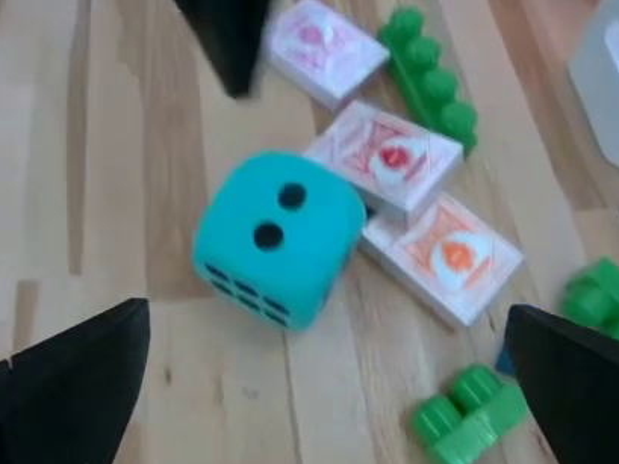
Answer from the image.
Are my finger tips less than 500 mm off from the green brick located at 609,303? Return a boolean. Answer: true
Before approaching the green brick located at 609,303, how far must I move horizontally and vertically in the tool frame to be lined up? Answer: 193 mm right and 91 mm down
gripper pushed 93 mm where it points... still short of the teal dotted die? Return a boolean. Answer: true
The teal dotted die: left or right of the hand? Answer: left
